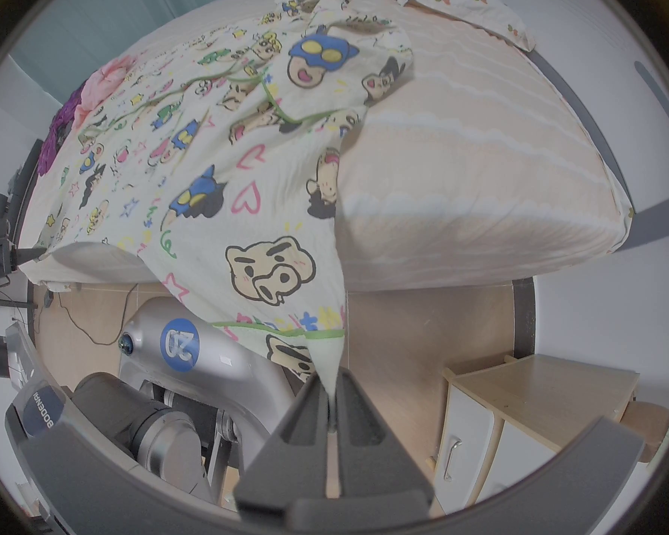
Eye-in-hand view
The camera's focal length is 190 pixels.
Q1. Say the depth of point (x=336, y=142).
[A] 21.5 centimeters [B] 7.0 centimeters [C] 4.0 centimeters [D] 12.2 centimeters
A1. D

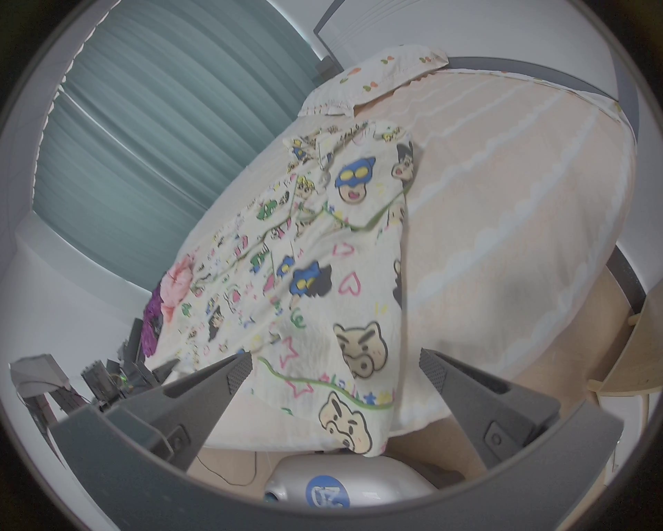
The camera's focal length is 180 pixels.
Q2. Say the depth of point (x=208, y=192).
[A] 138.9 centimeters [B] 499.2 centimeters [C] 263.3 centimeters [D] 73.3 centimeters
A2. A

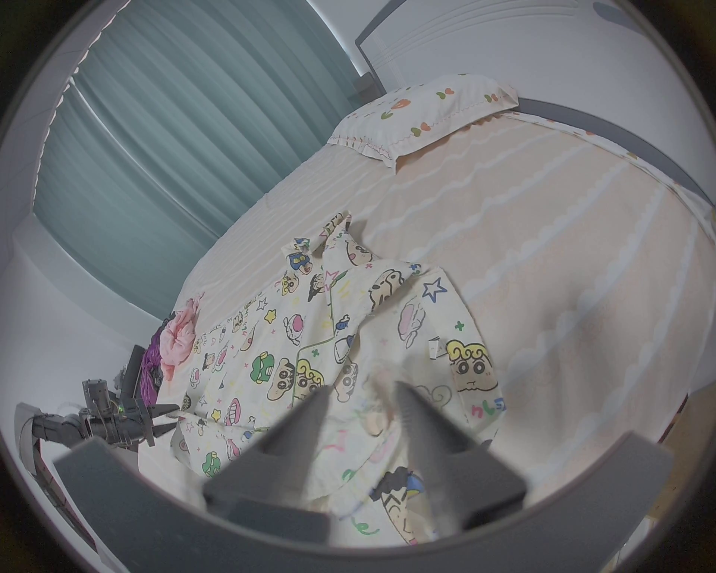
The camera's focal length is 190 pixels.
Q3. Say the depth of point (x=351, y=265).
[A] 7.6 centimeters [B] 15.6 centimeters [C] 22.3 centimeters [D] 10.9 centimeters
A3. C

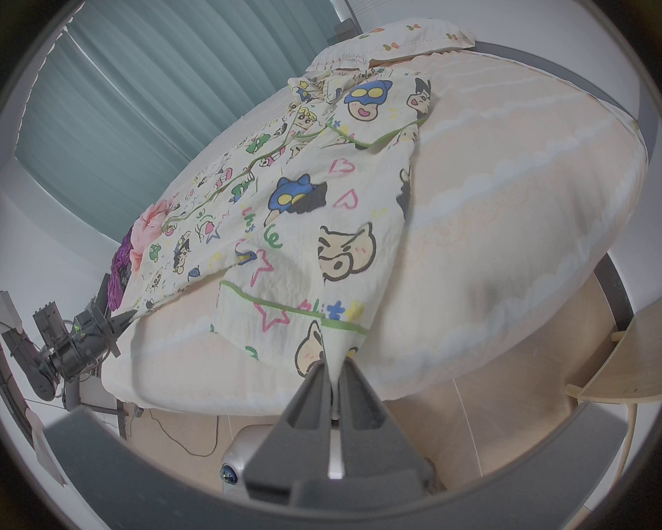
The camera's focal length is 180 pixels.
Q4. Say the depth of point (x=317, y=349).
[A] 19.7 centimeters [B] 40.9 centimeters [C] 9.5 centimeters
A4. C

